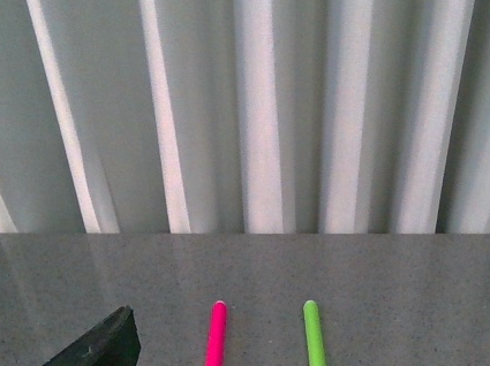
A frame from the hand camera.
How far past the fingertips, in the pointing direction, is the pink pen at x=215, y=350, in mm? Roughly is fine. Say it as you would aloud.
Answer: Two hundred forty-seven millimetres
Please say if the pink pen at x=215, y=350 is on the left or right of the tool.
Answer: Left
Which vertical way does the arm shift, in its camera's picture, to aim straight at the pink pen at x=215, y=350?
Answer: Down
